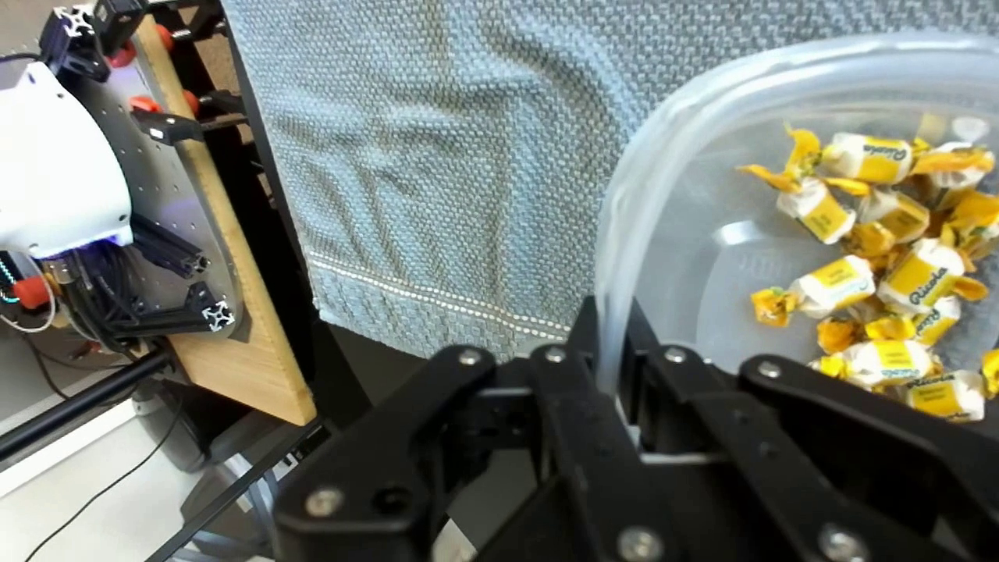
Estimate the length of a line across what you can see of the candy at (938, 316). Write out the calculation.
Real span ≈ 1.9 cm
Edge pixels: (915, 340), (957, 298)
Span in pixels = √((957 - 915)² + (340 - 298)²) = 59 px
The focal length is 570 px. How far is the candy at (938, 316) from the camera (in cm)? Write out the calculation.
Distance from the camera = focal length · real span / span in pixels = 570 · 1.9 / 59 = 18.4 cm
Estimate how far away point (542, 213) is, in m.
0.298
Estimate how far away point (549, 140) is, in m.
0.275
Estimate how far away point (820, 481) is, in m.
0.080
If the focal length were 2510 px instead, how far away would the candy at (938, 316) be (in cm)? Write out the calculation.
Distance from the camera = focal length · real span / span in pixels = 2510 · 1.9 / 59 = 80.8 cm
